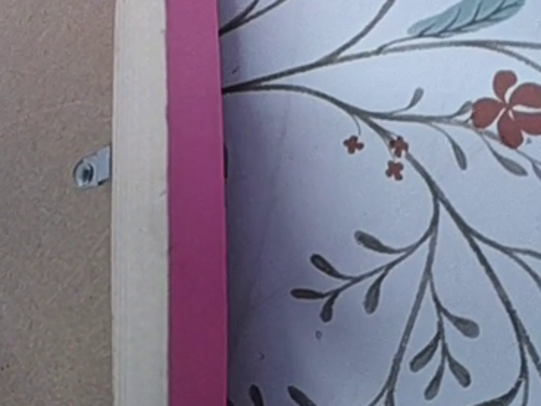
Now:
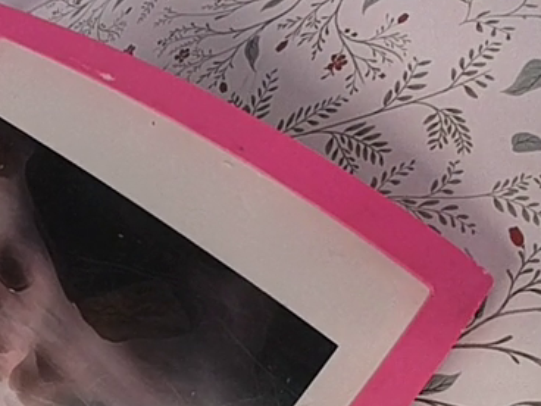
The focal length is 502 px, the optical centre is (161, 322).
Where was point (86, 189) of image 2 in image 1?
out of view
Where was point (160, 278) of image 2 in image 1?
out of view
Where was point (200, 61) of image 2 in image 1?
out of view
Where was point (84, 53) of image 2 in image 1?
out of view
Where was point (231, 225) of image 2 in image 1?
out of view
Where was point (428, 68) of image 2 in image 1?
out of view
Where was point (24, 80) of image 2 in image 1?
out of view
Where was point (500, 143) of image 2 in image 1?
out of view
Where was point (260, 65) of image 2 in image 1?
out of view
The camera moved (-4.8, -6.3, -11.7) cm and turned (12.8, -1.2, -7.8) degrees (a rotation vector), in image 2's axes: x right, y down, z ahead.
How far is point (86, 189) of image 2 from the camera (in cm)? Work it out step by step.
In image 1: out of view, so can't triangulate
Depth ≈ 25.0 cm
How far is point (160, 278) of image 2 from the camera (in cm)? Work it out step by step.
In image 1: out of view, so can't triangulate
Depth ≈ 23.4 cm
